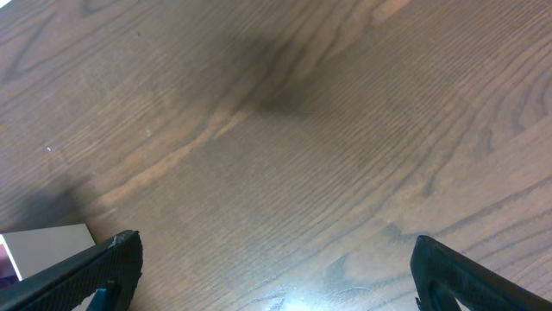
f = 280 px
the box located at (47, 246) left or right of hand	Left
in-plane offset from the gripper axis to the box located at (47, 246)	Left by 22 centimeters, down by 12 centimeters
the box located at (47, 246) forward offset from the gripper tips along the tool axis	13 centimeters
